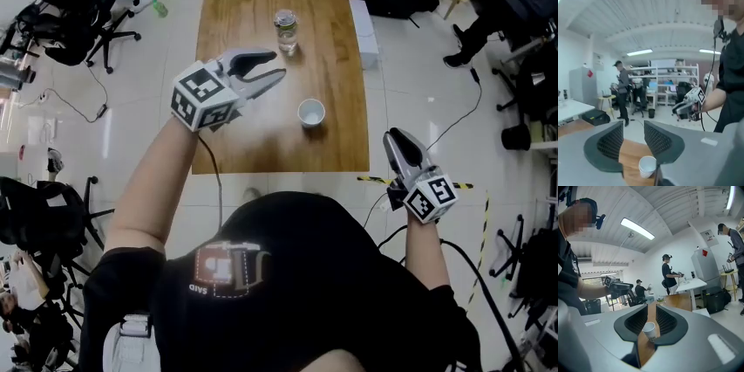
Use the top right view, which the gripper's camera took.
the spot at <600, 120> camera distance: 4 ft.
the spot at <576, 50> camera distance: 3 ft.
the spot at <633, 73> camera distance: 13 ft.
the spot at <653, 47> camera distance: 10 ft.
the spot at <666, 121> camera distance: 7 ft.
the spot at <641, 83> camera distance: 7 ft.
